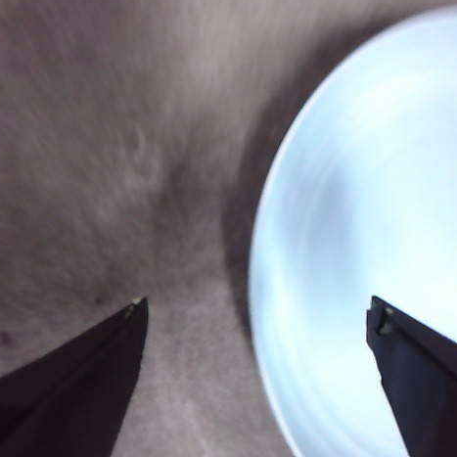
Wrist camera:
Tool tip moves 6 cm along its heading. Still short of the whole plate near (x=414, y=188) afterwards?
no
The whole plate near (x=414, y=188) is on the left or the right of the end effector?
I'd say right.
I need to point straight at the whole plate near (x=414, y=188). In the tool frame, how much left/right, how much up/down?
Go 5.9 cm right and 2.5 cm up.
